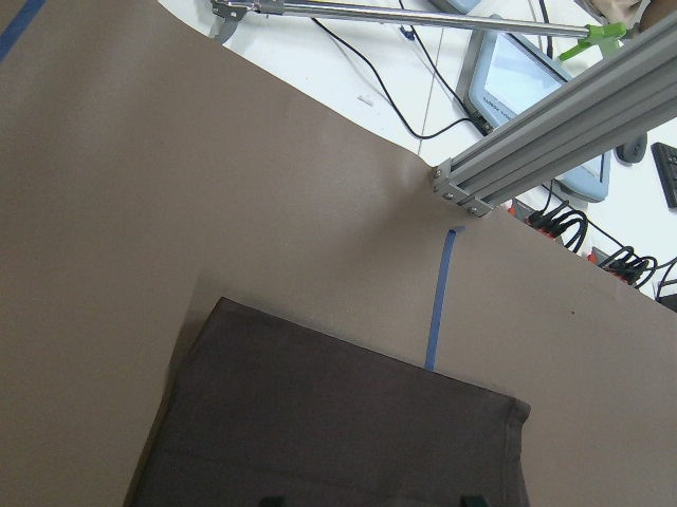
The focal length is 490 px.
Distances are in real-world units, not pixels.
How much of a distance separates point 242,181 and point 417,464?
27.4 centimetres

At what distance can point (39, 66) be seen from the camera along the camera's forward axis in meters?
0.35

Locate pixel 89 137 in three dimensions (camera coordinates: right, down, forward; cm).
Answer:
(-17.9, -8.5, 35.3)

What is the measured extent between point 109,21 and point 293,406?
1.090ft

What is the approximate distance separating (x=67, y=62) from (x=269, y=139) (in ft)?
0.53

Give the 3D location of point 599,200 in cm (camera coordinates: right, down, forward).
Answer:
(42.9, -9.3, 81.1)

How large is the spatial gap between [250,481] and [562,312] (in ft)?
1.28

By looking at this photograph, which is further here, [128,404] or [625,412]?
[625,412]

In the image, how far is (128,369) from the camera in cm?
32.1

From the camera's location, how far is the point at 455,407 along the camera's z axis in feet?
1.45

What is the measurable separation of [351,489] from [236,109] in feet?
1.05

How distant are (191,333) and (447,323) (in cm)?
23.9

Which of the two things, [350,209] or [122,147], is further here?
[350,209]

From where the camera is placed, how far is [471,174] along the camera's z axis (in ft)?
1.54

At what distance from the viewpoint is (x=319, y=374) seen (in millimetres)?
387

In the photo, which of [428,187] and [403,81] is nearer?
[428,187]

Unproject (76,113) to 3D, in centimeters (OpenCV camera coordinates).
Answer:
(-18.9, -10.3, 35.3)

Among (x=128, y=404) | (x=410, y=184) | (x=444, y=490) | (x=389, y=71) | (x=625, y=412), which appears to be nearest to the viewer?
(x=128, y=404)

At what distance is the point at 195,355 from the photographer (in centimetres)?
34.4

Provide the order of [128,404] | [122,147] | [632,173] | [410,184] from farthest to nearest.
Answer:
[632,173] > [410,184] > [122,147] > [128,404]

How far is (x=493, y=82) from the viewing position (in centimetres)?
76.1

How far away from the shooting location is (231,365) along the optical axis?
354 mm

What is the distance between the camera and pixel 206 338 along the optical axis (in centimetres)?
35.2
